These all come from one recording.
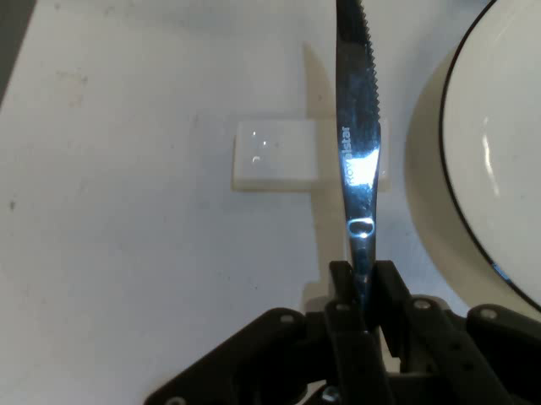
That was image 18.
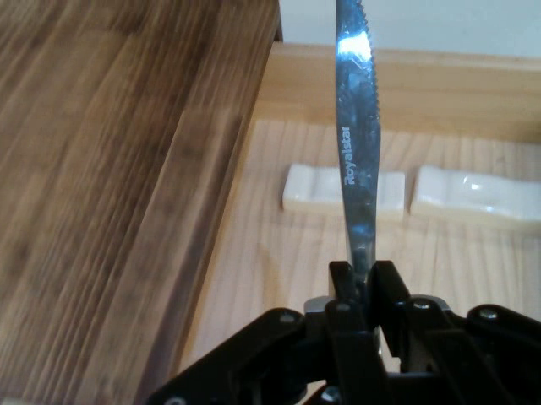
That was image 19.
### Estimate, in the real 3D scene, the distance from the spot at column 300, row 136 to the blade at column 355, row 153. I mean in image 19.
13.7 inches

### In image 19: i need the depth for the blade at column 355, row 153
6.7 inches

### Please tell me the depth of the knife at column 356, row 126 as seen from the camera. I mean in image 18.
6.7 inches

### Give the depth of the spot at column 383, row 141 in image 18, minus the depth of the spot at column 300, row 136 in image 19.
-10.6 inches

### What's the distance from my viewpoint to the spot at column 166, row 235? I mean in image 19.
13.4 inches

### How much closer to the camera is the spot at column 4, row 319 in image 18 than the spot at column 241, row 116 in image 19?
5.2 inches

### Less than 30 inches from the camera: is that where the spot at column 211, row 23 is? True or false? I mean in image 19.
true

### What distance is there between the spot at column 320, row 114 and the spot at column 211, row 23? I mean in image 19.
5.3 inches

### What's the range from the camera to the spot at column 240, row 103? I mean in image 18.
10.6 inches

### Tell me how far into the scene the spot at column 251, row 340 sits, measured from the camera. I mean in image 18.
4.8 inches

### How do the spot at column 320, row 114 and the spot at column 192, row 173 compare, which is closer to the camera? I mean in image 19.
the spot at column 192, row 173

